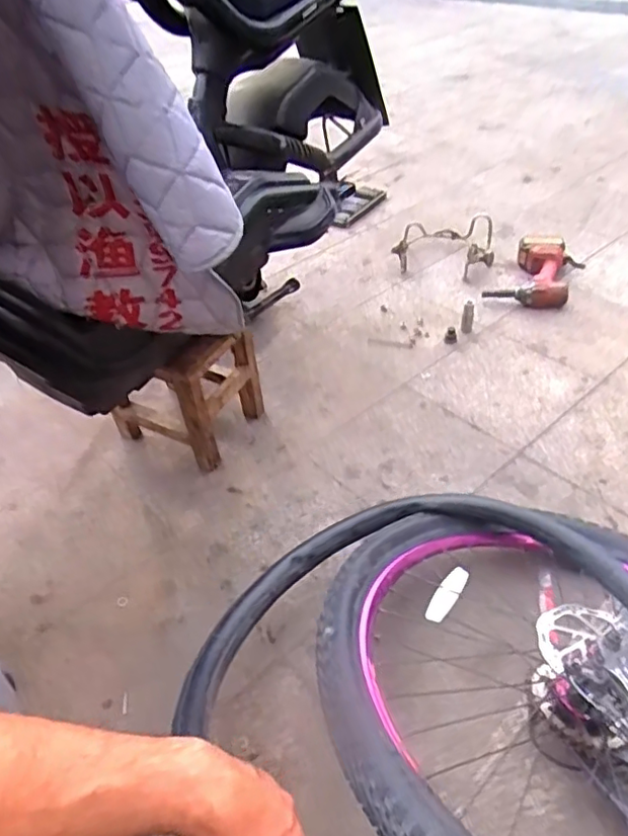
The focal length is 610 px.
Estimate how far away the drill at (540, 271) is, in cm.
157.1
